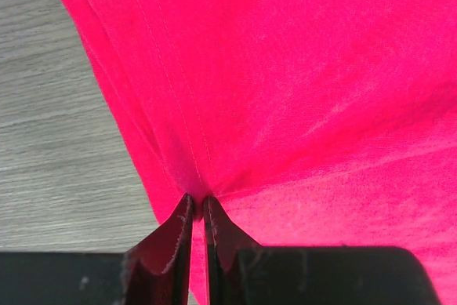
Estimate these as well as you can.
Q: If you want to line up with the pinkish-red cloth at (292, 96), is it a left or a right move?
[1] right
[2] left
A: 1
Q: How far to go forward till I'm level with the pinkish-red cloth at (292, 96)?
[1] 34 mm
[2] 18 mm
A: 2
